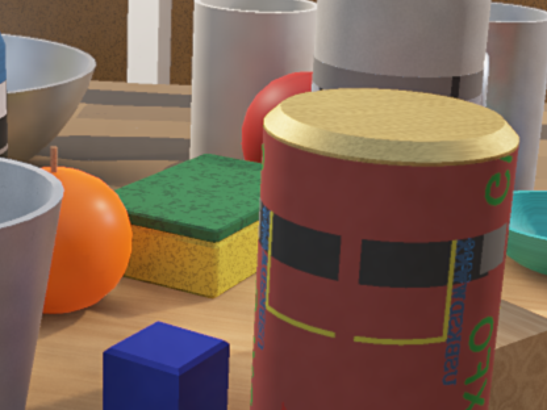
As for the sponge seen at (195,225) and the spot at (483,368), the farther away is the sponge seen at (195,225).
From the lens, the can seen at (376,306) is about 0.286 m away.
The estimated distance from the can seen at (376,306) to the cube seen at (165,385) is 0.106 m.
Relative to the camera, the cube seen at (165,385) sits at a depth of 0.369 m.
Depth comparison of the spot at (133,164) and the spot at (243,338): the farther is the spot at (133,164).
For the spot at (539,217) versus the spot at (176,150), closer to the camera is the spot at (539,217).
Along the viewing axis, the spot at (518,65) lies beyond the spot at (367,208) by 0.323 m.
